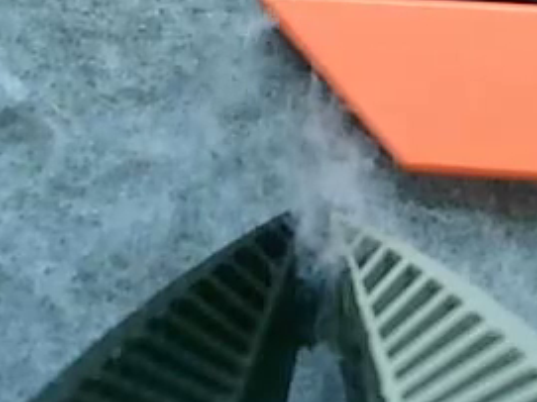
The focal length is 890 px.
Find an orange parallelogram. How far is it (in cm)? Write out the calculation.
Position in the image: (504, 92)
Endpoints: (497, 177), (509, 3)
Size in pixels = sqrt((509 - 497)**2 + (177 - 3)**2) = 174 px
Actual size ~ 2.5 cm
Depth = focal length * actual size / size in pixels = 890 * 2.5 / 174 = 12.8 cm
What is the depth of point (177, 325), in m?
0.10
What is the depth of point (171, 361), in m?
0.10
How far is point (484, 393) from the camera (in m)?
0.09
